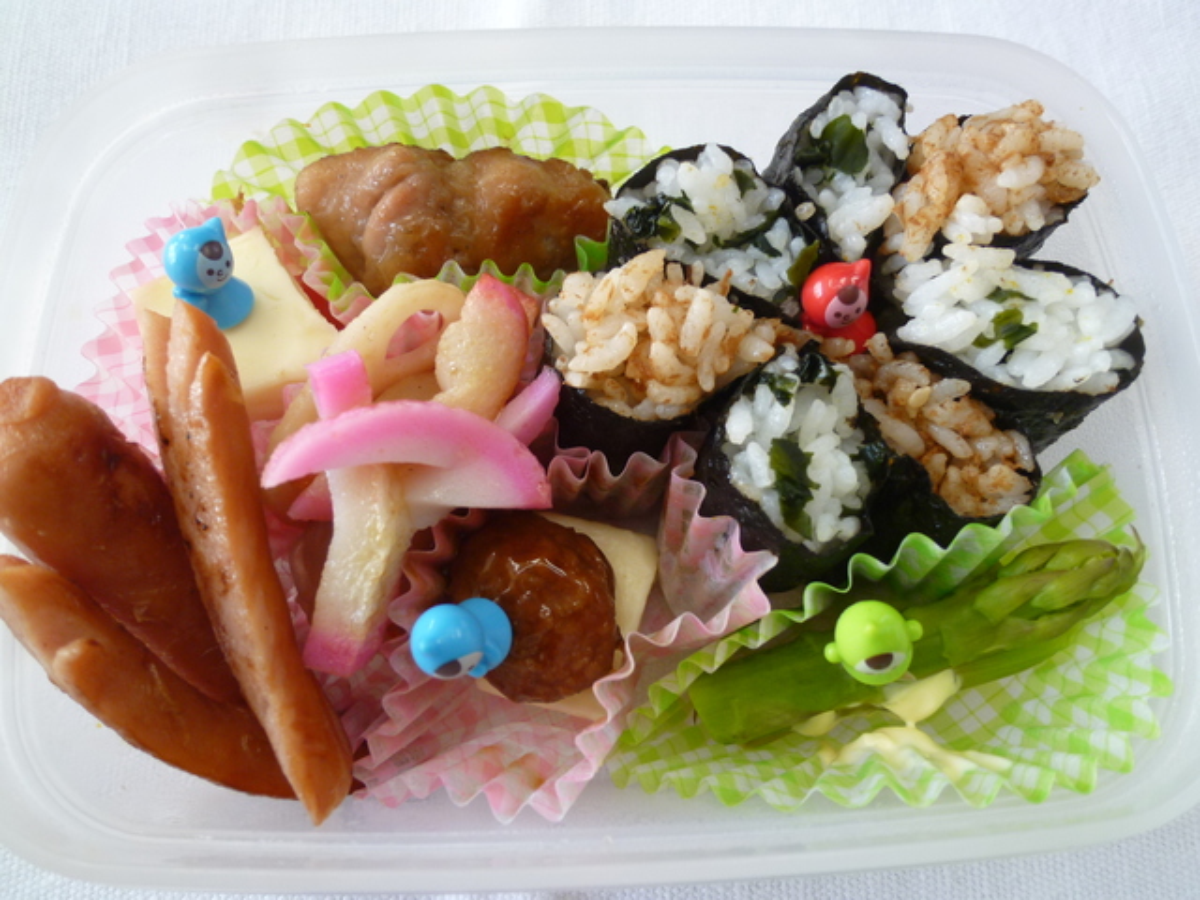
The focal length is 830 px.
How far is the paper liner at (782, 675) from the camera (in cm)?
15.0
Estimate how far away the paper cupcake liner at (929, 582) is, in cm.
15.0
